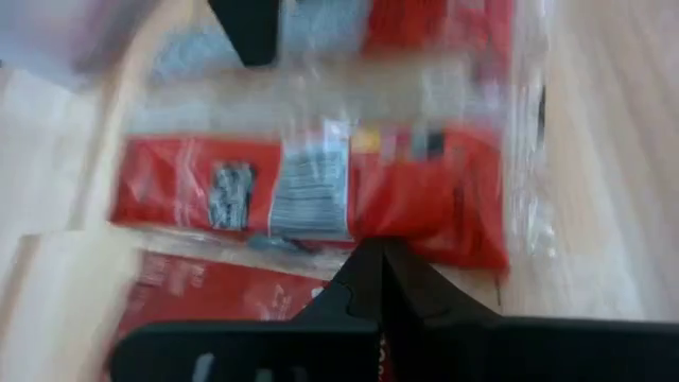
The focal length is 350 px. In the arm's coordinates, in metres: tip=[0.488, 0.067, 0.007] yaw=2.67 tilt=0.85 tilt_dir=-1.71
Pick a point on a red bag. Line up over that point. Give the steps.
Red bag: pixel (401, 181)
Where the gripper would land: (382, 256)
Gap right in the picture ≈ 0.011 m
Gap up in the picture ≈ 0.018 m
Picture right, in the arm's axes = (cos(yaw), sin(yaw)) = (cos(2.67), sin(2.67)) = (-0.891, 0.454)
Picture up, in the arm's axes = (-sin(yaw), cos(yaw)) = (-0.454, -0.891)
Move = gap right × picture right + gap up × picture up = 0.011 × (-0.891, 0.454) + 0.018 × (-0.454, -0.891) = (-0.018, -0.011) m
New position = tip + move = (0.488, 0.067) + (-0.018, -0.011) = (0.470, 0.056) m
Length of the move = √((-0.018)² + (-0.011)²) = 0.021 m
Lined up already (within 0.02 m)? 0.021 ≥ 0.02, so no
